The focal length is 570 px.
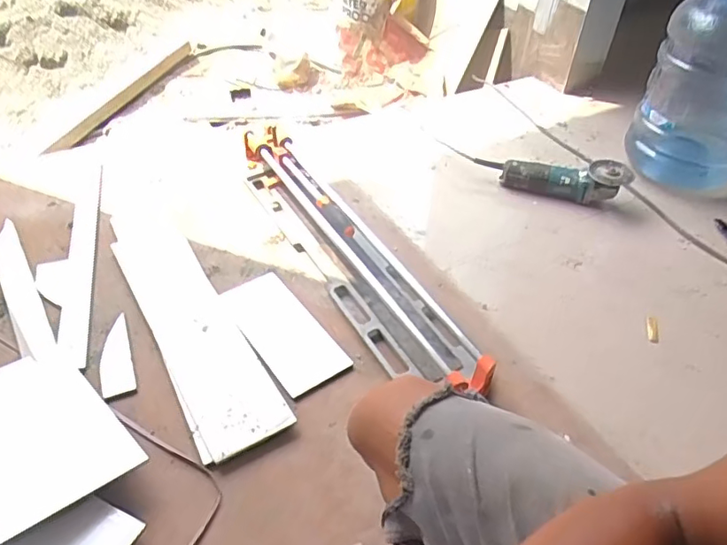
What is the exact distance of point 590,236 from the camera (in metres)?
1.121

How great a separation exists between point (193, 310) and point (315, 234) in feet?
0.876

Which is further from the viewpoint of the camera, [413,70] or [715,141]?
[413,70]

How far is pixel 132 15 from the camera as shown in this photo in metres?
1.963

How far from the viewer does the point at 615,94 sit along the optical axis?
167.9cm

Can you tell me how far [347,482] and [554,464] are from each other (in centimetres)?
36.8

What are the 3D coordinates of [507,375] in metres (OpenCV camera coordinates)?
(0.225, 0.160, 0.880)

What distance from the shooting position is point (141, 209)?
1.126 m

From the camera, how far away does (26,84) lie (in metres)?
1.717

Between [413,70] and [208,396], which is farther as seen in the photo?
[413,70]

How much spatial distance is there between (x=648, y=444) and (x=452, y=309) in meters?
0.355

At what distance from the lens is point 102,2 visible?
75.23 inches

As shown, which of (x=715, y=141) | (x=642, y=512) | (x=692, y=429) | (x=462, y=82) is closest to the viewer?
(x=642, y=512)

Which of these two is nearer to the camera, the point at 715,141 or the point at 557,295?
the point at 557,295

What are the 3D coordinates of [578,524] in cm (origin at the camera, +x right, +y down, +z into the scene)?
(11.6, 13.6, 30.5)

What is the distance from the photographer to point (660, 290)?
1.035 meters

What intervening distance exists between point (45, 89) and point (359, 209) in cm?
118.8

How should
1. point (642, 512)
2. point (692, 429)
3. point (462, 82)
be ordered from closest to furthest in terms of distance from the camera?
point (642, 512) < point (692, 429) < point (462, 82)

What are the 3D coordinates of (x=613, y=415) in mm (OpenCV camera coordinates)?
(374, 214, 848)

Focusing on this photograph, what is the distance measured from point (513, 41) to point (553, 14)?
237mm

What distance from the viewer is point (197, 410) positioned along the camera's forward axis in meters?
0.798

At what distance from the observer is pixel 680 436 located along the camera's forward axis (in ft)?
2.680

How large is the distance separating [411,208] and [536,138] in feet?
1.150
